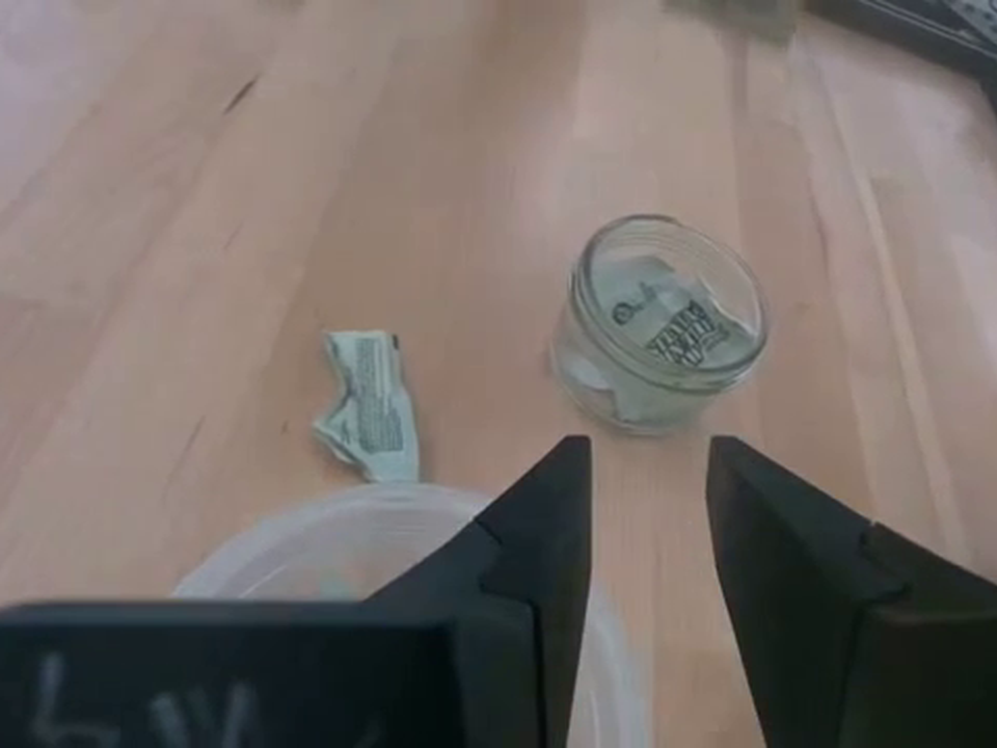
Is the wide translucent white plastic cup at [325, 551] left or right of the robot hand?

left

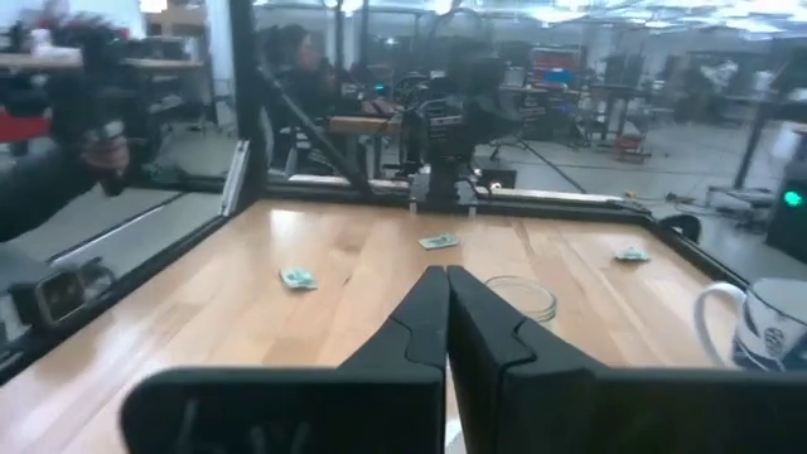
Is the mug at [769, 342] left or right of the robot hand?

right

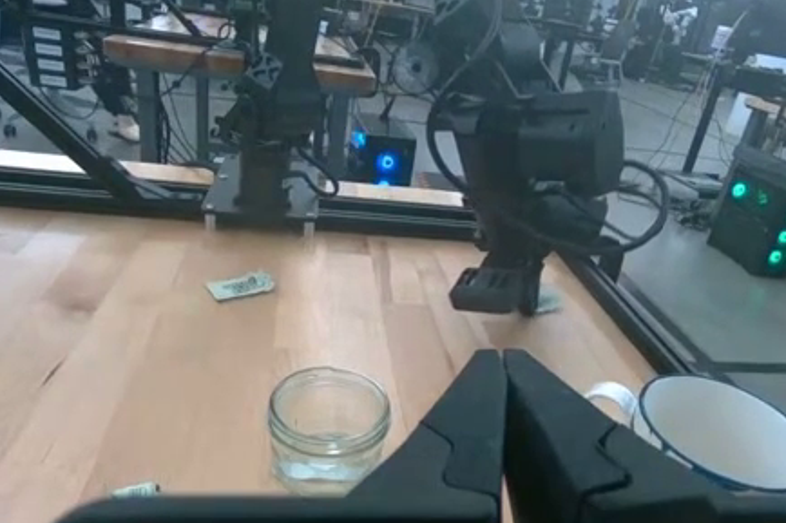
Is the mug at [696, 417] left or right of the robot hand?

right

